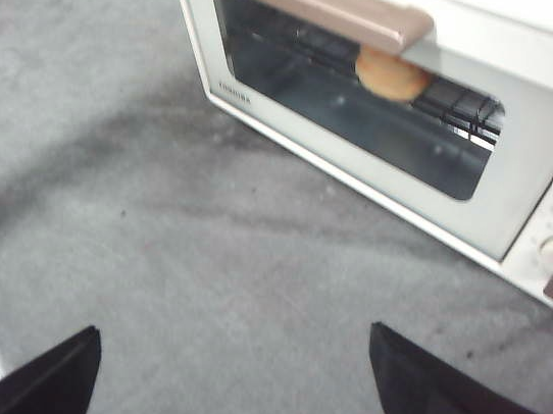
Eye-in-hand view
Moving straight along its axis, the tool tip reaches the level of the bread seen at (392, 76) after 0.214 m.
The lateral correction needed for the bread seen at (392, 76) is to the right.
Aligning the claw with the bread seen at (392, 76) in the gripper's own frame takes 0.103 m right and 0.056 m up.
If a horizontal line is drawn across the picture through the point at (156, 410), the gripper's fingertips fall above it.
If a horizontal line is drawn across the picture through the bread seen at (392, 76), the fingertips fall below it.
